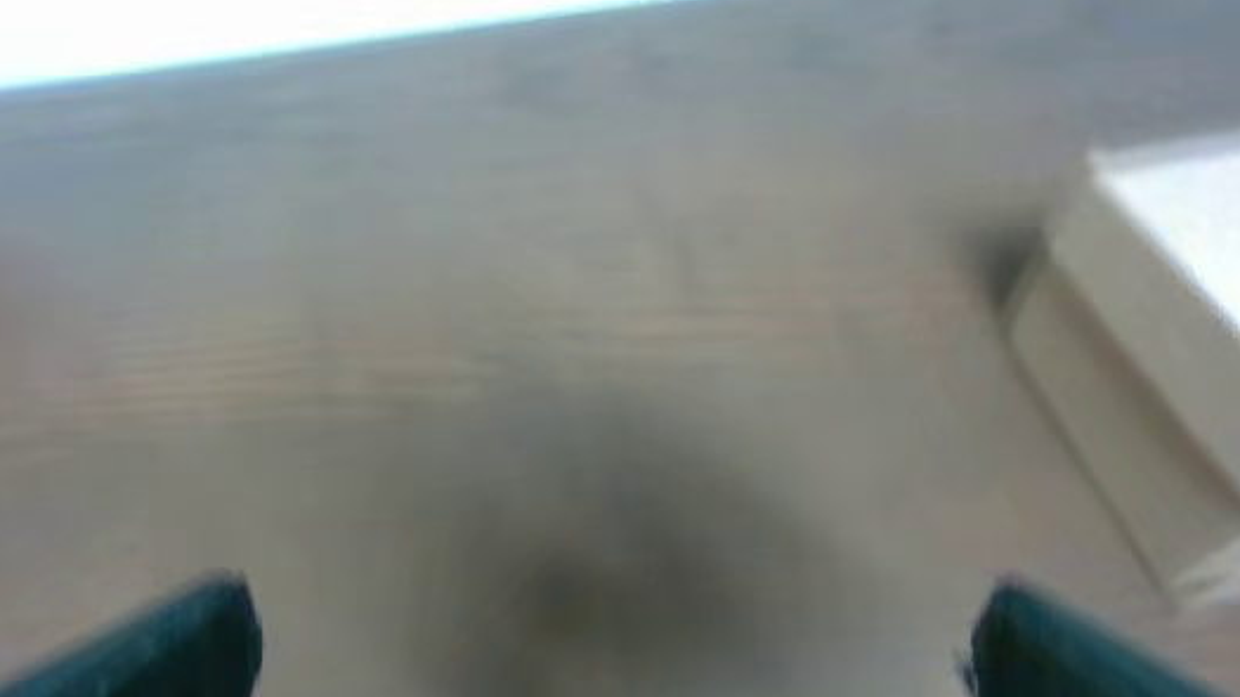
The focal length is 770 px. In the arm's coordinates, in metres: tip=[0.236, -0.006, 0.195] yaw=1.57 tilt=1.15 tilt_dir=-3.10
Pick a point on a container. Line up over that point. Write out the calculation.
Container: at (1196, 398)
Going straight down, the gripper lands: below the picture
Offset right in the picture ≈ 0.183 m
Offset up in the picture ≈ 0.114 m
Picture right, in the arm's axes = (cos(yaw), sin(yaw)) = (cos(1.57), sin(1.57)) = (0.001, 1.000)
Picture up, in the arm's axes = (-sin(yaw), cos(yaw)) = (-1.000, 0.001)
Move = offset right × picture right + offset up × picture up = 0.183 × (0.001, 1.000) + 0.114 × (-1.000, 0.001) = (-0.114, 0.183) m
New position = tip + move = (0.236, -0.006) + (-0.114, 0.183) = (0.122, 0.177) m
Distance to move = √((-0.114)² + 0.183²) = 0.216 m
Lined up already (within 0.02 m)? 0.216 ≥ 0.02, so no
